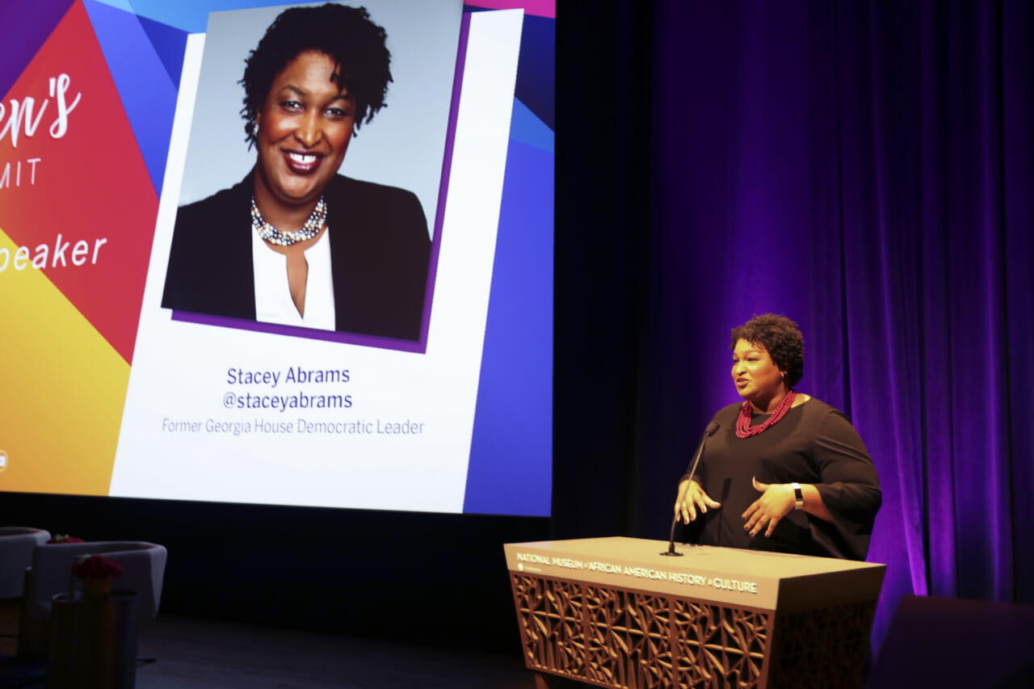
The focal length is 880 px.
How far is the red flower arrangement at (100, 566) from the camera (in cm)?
259.8
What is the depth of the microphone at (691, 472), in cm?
223.2
